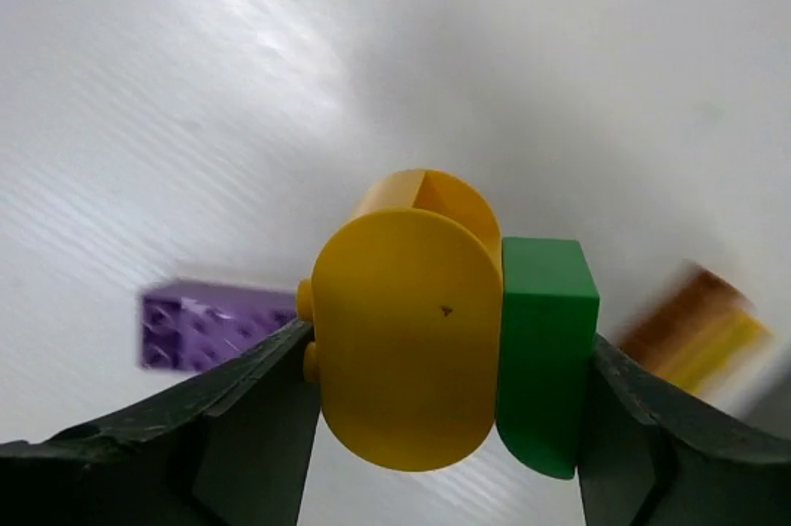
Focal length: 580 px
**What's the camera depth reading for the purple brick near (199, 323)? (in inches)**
8.4 inches

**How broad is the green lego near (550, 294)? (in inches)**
0.7 inches

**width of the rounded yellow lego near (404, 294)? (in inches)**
1.5 inches

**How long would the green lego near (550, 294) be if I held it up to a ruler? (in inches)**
2.2 inches

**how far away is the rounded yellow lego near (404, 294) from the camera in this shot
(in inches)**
4.6 inches

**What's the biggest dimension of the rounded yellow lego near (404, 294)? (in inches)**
2.7 inches

